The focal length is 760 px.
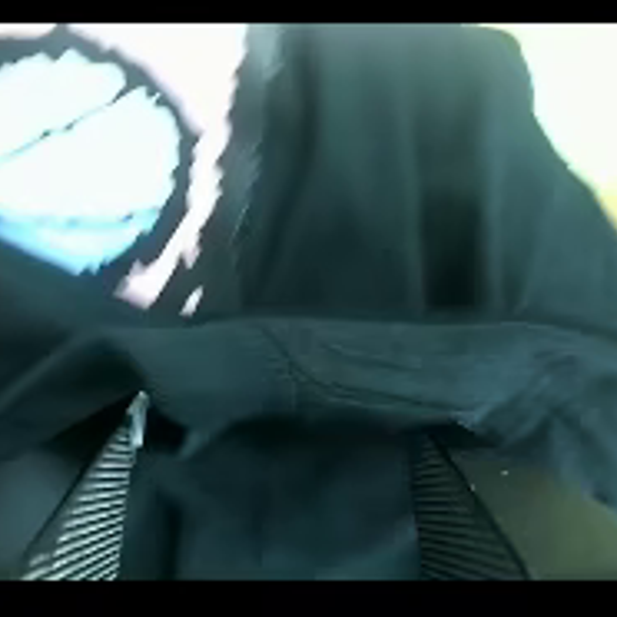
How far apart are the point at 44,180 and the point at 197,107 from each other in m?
0.046

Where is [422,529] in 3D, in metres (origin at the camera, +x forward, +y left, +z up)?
(0.179, -0.027, -0.052)

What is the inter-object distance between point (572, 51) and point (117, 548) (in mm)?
210

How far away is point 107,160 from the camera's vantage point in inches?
7.93

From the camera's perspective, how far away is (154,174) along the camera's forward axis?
0.205 metres

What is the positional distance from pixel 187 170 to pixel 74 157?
30mm

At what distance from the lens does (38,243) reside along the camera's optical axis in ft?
0.646

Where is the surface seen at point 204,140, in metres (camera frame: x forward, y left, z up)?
(0.209, 0.029, 0.046)

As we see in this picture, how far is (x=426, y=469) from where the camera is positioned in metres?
0.182

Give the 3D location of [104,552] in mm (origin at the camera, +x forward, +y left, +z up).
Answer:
(163, 45, -54)

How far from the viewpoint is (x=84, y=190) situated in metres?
0.200

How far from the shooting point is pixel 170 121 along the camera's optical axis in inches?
8.13

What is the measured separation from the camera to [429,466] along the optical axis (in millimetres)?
180

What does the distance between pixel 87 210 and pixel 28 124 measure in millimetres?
26

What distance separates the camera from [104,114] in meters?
0.201

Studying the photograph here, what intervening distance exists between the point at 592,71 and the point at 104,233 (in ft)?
0.562

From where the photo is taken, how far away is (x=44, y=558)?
5.39 inches
